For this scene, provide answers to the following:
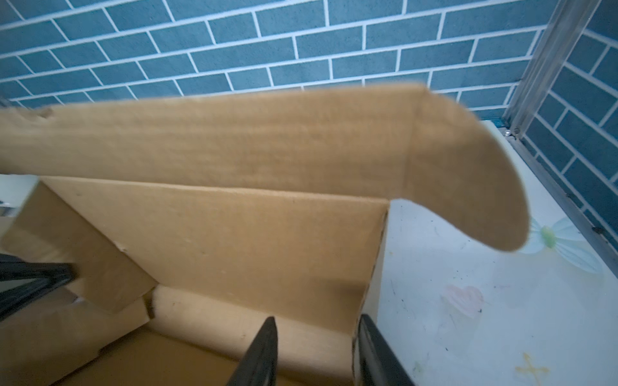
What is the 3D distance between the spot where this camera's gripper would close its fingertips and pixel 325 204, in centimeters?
5.0

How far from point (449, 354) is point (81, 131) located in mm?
314

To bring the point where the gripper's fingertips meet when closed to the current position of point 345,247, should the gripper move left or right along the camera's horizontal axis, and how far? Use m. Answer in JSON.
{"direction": "right", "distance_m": 0.019}

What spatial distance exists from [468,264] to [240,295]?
266mm

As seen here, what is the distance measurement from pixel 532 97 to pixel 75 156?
632 mm

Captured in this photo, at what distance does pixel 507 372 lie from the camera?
0.196 meters

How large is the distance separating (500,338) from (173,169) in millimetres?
308

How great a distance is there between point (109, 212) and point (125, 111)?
0.129m

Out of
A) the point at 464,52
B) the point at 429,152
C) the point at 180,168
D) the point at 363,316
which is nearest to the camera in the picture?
the point at 429,152

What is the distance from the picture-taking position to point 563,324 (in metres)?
0.213

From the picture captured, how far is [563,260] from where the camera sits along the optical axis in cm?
25.1

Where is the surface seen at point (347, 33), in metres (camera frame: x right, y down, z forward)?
(0.059, -0.280, 0.386)

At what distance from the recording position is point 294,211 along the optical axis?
4.33 inches

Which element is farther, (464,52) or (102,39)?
(102,39)

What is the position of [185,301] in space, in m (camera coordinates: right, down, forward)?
(-0.155, 0.112, 0.263)

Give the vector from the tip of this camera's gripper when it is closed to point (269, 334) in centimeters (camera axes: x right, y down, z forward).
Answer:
(-1.5, -0.6, -1.6)

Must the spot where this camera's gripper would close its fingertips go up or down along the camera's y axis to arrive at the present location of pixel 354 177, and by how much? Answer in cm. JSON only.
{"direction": "up", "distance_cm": 5.9}

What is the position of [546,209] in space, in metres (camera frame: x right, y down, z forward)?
(0.314, 0.009, 0.294)

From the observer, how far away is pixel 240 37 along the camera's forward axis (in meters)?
0.408

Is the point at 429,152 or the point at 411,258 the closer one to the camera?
the point at 429,152

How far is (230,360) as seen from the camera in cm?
22.5

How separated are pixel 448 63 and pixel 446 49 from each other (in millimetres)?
26

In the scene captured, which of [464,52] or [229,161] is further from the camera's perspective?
[464,52]

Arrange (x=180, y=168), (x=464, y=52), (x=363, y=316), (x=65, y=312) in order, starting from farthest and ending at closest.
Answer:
(x=464, y=52)
(x=65, y=312)
(x=180, y=168)
(x=363, y=316)

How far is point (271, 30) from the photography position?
0.394 meters

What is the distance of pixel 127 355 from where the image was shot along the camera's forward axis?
228mm

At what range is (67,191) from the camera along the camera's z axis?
0.164m
